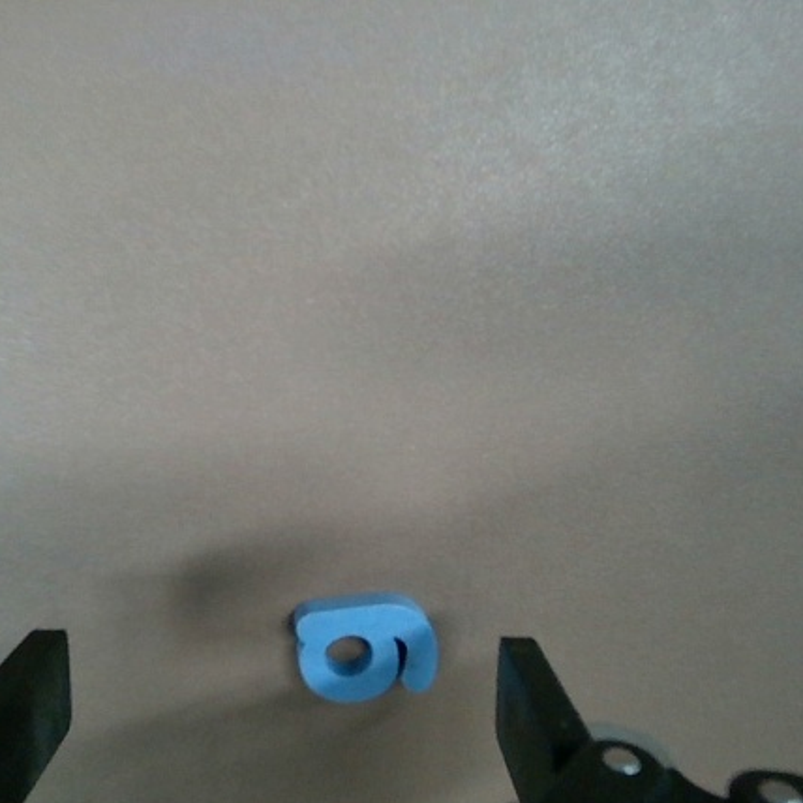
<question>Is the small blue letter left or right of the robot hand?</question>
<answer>right</answer>
